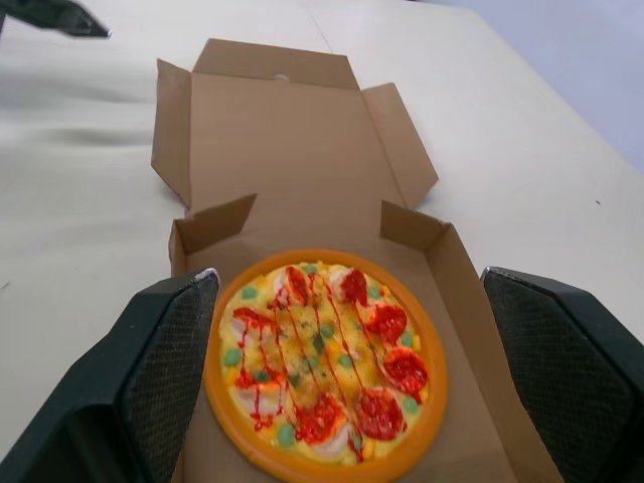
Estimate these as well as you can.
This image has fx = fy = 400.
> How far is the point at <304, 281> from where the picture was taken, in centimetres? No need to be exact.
29 centimetres
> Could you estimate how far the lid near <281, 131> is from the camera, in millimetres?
417 millimetres
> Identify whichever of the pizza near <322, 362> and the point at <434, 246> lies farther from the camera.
The point at <434, 246>
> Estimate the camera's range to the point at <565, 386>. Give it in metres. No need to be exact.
0.07 metres
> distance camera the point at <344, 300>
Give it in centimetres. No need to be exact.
29 centimetres
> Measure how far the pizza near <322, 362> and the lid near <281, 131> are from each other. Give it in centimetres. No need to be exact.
26 centimetres
